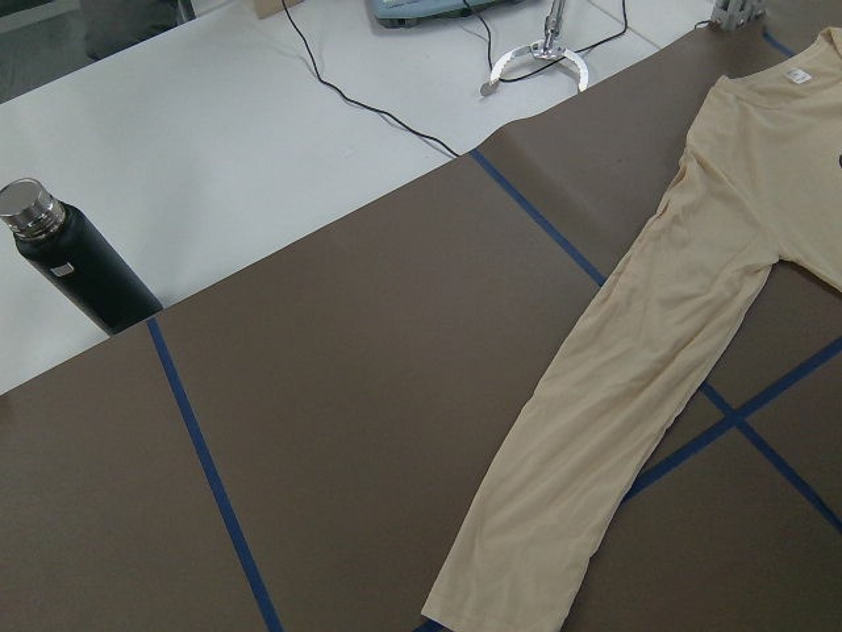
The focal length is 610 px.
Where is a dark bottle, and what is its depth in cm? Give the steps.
Location: (57, 237)
Opposite edges: (50, 280), (98, 231)
Span in pixels = √((98 - 50)² + (280 - 231)²) = 69 px
True span ≈ 6.8 cm
Depth = focal length · true span / span in pixels = 610 · 6.8 / 69 = 60.1 cm
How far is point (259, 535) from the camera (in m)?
0.51
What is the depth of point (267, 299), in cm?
63.3
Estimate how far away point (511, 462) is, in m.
0.51
